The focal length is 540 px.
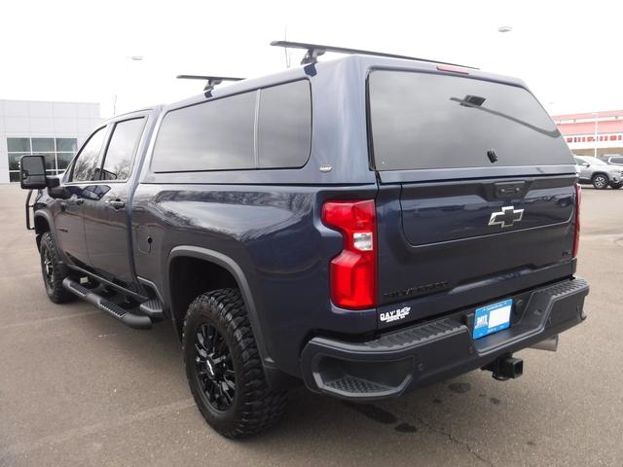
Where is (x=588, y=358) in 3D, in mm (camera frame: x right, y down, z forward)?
(2098, 947, 4094)

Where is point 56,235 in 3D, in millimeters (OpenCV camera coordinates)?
(-2535, 24, 5383)

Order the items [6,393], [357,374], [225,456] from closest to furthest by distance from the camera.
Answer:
[357,374], [225,456], [6,393]

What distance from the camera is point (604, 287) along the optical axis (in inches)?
245

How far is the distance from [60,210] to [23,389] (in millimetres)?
1949

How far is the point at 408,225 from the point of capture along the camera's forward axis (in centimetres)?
238

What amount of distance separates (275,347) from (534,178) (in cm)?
164

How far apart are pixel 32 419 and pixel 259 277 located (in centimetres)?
184

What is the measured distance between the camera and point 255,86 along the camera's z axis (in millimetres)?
2969

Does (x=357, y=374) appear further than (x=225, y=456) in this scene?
No

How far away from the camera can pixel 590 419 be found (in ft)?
10.4

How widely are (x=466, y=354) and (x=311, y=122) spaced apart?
51.6 inches

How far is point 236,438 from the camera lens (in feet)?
9.74

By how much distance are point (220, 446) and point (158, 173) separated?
5.85 ft

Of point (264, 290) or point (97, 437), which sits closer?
point (264, 290)

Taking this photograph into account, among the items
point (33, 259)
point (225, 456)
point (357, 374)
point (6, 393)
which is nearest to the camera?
point (357, 374)

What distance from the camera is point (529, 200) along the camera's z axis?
2877mm

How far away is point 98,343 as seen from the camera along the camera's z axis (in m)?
4.63

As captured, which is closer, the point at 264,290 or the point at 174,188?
the point at 264,290

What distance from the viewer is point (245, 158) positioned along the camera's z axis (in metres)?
2.91

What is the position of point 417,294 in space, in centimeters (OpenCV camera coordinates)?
(48, 28, 248)

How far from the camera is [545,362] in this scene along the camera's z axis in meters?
4.04

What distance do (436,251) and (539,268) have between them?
949 millimetres
